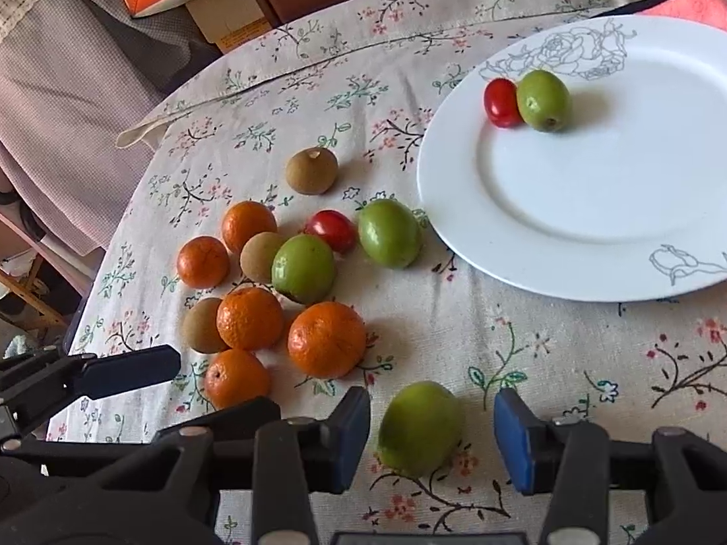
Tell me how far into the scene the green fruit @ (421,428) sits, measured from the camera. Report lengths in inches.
6.3

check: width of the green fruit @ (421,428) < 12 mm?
no

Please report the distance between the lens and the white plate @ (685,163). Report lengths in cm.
19.8

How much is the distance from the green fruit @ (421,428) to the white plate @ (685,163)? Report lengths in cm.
16.3

